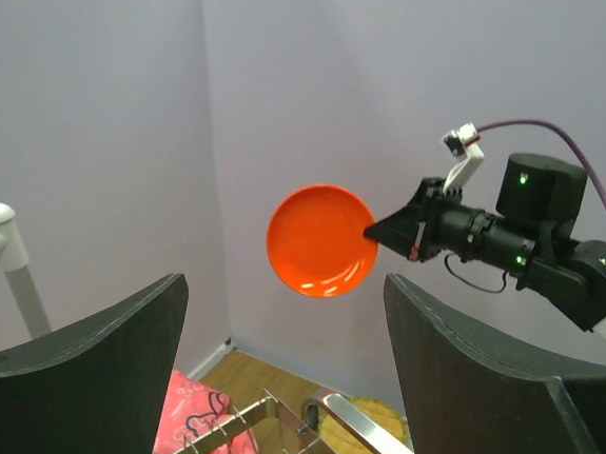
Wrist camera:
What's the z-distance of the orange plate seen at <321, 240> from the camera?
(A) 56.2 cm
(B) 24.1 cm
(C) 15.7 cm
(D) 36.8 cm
A
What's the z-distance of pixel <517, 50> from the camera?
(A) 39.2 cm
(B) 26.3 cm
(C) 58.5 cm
C
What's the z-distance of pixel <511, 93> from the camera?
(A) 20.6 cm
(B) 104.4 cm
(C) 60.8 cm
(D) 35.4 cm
C
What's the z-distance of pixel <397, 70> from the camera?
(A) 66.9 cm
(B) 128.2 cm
A
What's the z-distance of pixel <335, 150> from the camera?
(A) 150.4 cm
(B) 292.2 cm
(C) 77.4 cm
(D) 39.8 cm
C
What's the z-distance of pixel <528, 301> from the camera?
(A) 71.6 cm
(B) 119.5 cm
A
